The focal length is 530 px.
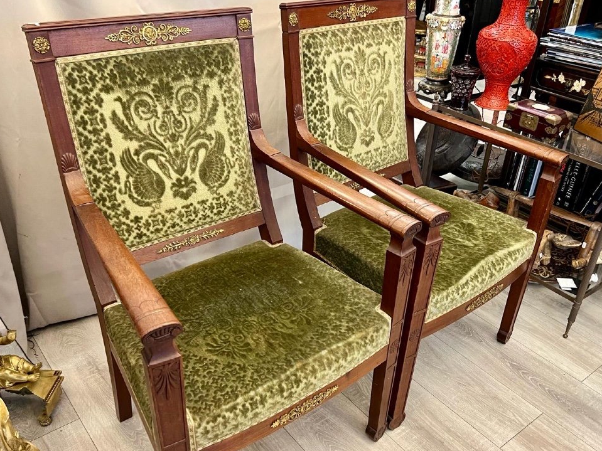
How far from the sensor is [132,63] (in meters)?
1.13

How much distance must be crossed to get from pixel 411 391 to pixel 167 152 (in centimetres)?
99

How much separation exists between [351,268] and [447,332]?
614 millimetres

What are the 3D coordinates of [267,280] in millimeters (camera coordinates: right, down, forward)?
(-78, 127, 1235)

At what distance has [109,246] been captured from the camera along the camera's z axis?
962mm

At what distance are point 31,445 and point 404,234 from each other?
988 mm

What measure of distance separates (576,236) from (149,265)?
5.25 feet

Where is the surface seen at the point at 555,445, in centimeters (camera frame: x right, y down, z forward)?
(70, 60, 141)

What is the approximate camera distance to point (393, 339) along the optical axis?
1.21 metres

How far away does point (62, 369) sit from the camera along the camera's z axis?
5.38 ft

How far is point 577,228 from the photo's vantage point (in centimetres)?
202

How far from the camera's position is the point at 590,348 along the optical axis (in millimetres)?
1738

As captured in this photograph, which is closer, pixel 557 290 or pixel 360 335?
pixel 360 335

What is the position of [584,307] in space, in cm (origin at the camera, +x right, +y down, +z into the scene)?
(106, 31, 193)

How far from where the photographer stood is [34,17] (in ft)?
4.52

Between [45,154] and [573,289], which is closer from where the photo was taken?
[45,154]

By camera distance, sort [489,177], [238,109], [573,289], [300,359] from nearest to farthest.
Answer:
[300,359]
[238,109]
[573,289]
[489,177]

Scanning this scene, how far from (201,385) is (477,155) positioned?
2.12 meters

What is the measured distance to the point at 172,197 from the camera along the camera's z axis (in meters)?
1.22

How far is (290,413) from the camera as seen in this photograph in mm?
1060

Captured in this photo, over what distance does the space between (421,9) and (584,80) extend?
2.64m

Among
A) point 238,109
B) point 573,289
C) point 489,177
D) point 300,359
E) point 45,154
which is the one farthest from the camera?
point 489,177

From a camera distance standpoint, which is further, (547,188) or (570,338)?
(570,338)
